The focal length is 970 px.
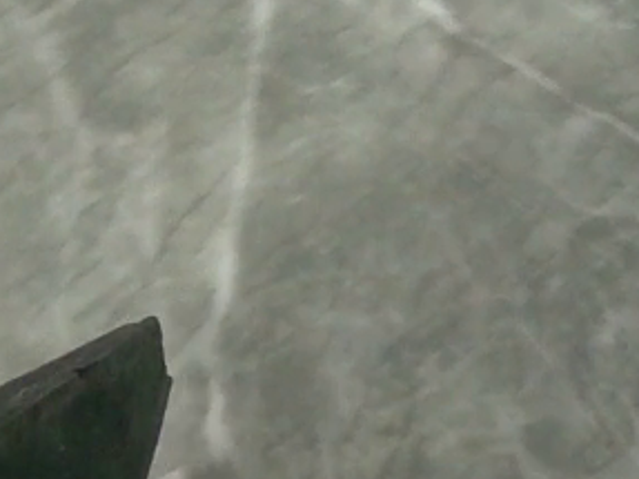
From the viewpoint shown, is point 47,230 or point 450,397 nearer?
point 450,397

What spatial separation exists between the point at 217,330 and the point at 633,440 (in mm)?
106

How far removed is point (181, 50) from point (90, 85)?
0.093 ft

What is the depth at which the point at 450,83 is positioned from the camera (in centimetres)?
28.0

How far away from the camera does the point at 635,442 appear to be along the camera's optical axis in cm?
21.9

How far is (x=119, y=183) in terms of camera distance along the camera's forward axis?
0.278 metres

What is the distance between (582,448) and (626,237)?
6.0 cm

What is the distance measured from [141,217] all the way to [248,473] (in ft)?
0.260

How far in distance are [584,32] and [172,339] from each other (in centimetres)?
14.9

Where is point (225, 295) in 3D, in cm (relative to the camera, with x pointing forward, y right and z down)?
(25.5, -2.3, 1.4)

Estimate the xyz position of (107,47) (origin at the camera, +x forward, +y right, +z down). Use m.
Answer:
(0.305, -0.062, -0.058)

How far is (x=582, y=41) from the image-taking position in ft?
0.925

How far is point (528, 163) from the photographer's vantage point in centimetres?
26.3

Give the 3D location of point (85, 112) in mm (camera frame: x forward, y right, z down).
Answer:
(293, -66, -37)

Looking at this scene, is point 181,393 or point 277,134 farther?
point 277,134

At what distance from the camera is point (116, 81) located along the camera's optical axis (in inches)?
11.72

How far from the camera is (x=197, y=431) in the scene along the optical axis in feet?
0.780

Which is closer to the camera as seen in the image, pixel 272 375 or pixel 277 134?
pixel 272 375

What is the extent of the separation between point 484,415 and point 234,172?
9.8 cm

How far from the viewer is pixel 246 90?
11.39 inches

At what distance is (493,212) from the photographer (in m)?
0.256
